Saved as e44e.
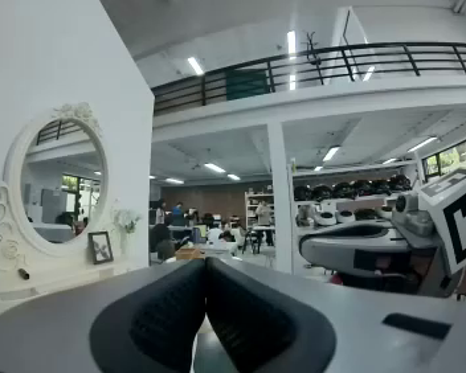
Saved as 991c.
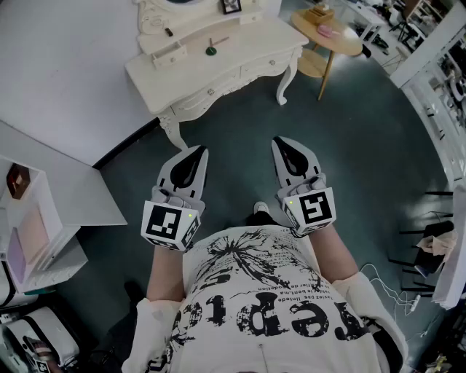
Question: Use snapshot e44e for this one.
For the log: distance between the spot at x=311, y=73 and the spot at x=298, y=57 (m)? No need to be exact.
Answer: 0.5

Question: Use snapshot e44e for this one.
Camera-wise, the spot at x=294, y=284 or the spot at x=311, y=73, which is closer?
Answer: spot at x=294, y=284

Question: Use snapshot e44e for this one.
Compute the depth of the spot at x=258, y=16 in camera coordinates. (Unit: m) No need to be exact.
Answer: 3.7

